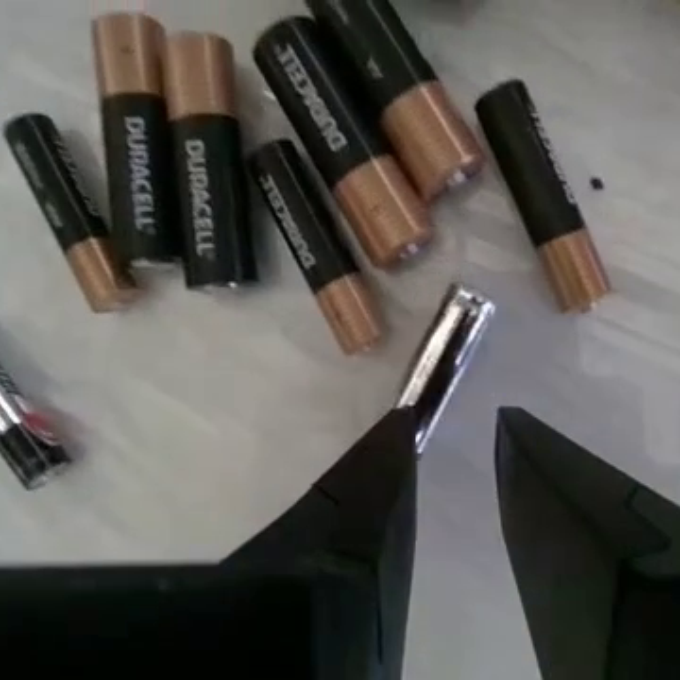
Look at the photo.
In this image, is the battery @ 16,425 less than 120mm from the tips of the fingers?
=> Yes
